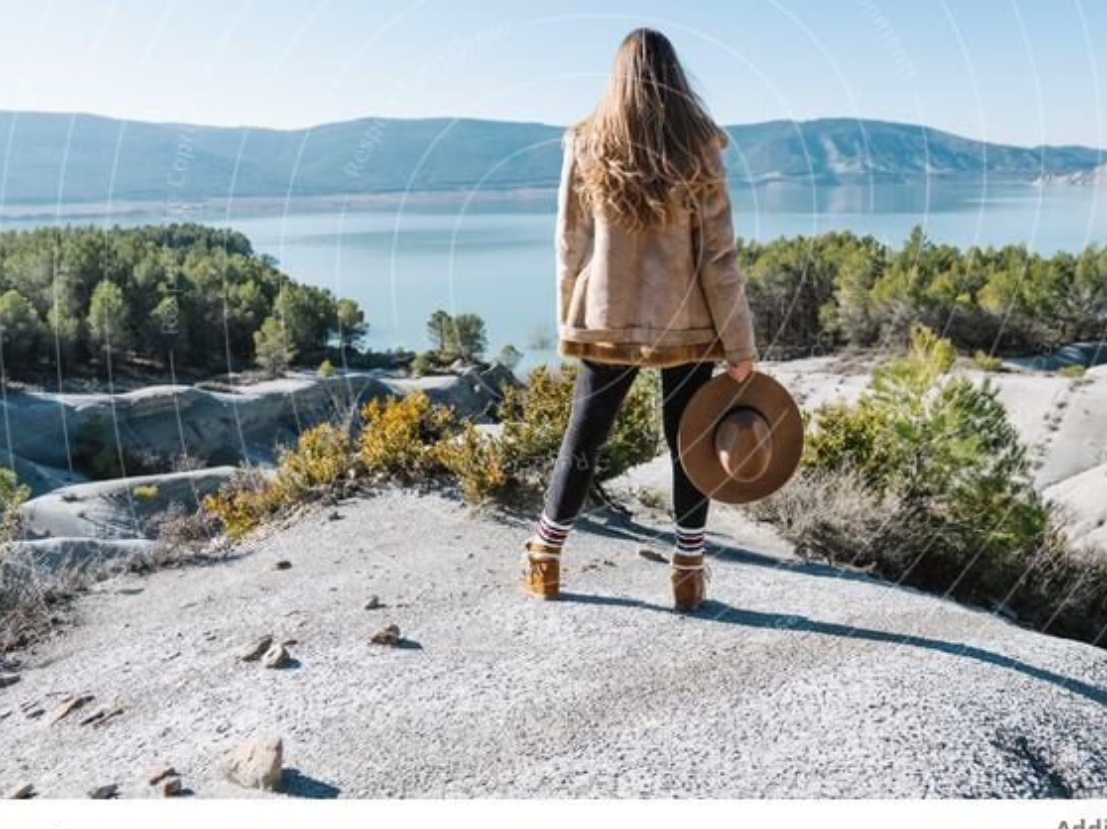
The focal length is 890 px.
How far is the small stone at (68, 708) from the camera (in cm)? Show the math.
Edges: (45, 722), (90, 694)
Physical size ≈ 18.6 cm
Size in the image = sqrt((90 - 45)^2 + (722 - 694)^2) = 53 px
Distance = focal length * physical size / size in the image = 890 * 18.6 / 53 = 312.3 cm
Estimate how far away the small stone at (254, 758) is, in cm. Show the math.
Edges: (223, 763), (284, 763)
Physical size ≈ 16.8 cm
Size in the image = 284 - 223 = 61 px
Distance = focal length * physical size / size in the image = 890 * 16.8 / 61 = 245.1 cm
